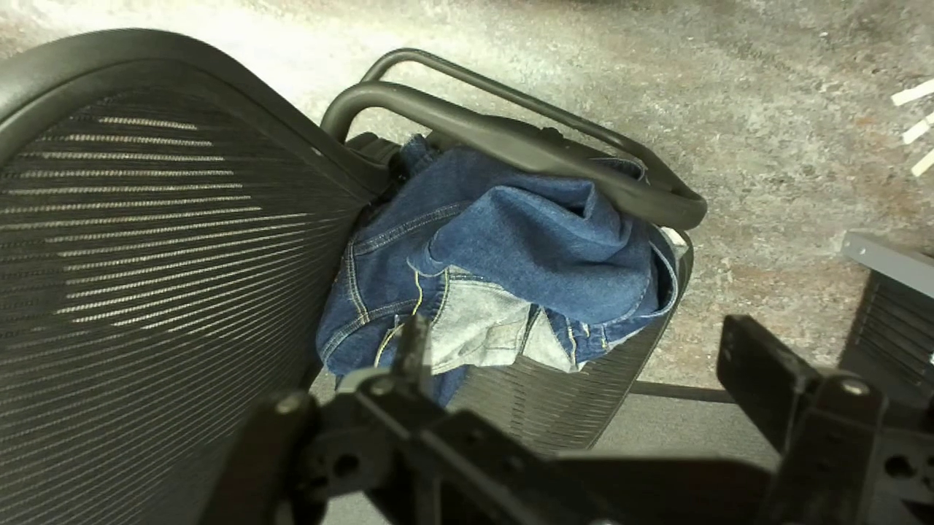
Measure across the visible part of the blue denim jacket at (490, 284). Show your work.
Physical size ≈ 34.4 cm
Edge pixels: (346, 246), (644, 326)
Size in the image = sqrt((644 - 346)^2 + (326 - 246)^2) = 309 px
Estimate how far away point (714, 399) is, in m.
1.30
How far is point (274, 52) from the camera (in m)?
1.07
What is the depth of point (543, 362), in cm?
72.8
